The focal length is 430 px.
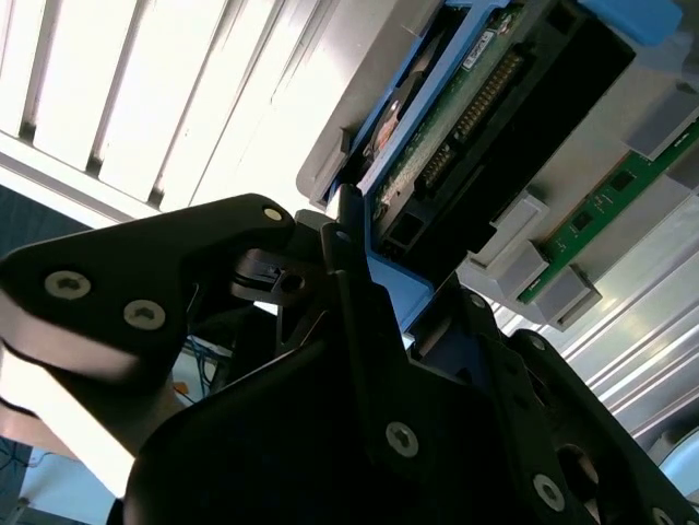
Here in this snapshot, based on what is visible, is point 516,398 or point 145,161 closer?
point 516,398

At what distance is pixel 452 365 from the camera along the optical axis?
0.11m

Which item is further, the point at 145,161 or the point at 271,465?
the point at 145,161

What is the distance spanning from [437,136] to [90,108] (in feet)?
0.75

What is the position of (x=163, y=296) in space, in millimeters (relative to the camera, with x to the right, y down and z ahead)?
(-31, 6, 73)

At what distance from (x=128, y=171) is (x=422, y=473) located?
26.6 cm

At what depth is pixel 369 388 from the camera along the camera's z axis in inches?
2.77

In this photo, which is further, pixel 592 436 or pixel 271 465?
pixel 592 436

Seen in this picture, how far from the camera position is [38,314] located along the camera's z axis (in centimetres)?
6.1

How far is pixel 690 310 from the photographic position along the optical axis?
1.013 feet

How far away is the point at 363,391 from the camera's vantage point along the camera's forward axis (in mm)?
70

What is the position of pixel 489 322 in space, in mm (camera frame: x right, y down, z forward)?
(37, 16, 114)

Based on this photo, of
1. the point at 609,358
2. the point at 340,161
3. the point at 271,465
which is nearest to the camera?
the point at 271,465

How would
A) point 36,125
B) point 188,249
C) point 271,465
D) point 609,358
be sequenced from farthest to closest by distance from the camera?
point 609,358 → point 36,125 → point 188,249 → point 271,465

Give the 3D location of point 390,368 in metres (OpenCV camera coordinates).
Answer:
(0.007, 0.019, 0.077)

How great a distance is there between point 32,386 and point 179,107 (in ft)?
0.70

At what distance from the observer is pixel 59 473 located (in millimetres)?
1660

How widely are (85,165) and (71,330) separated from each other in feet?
0.81

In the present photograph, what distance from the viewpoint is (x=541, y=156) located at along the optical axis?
9.8 cm

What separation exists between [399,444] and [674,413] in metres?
0.42

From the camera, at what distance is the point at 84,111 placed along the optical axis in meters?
0.25

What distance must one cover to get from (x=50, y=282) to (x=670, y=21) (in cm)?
11.3

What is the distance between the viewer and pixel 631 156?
0.792 feet
